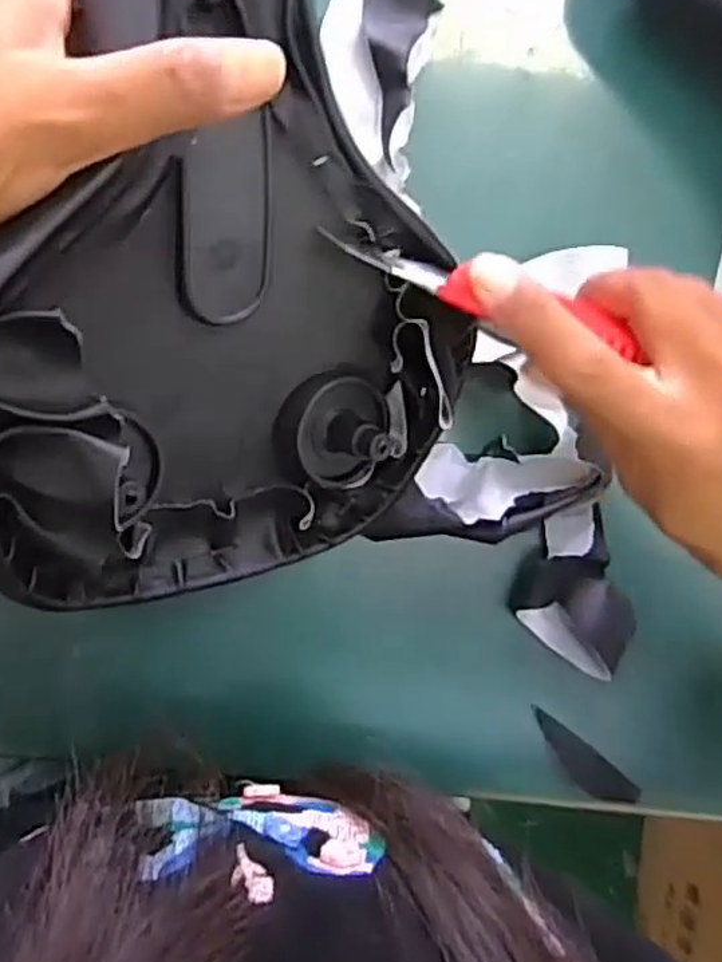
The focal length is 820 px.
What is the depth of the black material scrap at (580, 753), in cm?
36.1
